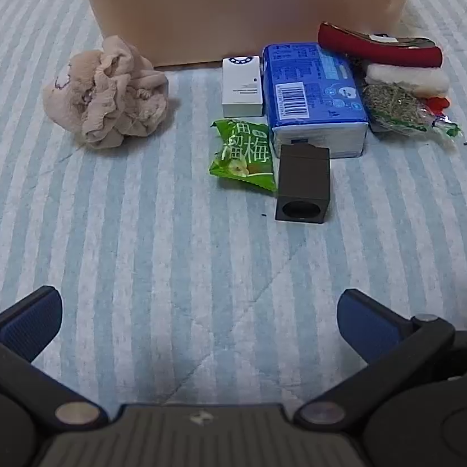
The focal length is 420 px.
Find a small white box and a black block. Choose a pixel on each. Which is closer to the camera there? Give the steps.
Small white box: at (242, 85), depth ~ 32.6 cm
Black block: at (305, 183), depth ~ 25.3 cm
Compare the depths: 25.3 < 32.6
Closer: black block
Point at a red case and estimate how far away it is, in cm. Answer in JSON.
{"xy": [379, 46], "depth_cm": 28.8}
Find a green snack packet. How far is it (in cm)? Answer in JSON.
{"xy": [242, 156], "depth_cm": 28.6}
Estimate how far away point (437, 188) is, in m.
0.27
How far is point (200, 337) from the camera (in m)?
0.24
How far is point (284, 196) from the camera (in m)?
0.25
